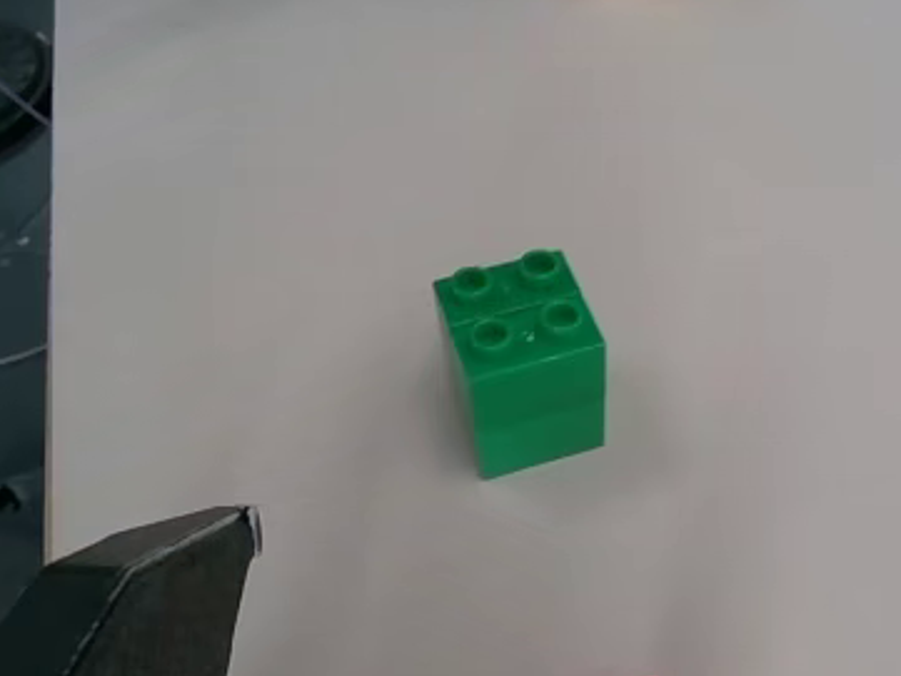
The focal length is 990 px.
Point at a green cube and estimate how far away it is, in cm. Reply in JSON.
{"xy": [517, 323], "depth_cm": 20.6}
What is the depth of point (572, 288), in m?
0.210
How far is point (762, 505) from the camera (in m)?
0.220
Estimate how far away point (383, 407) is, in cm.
24.4
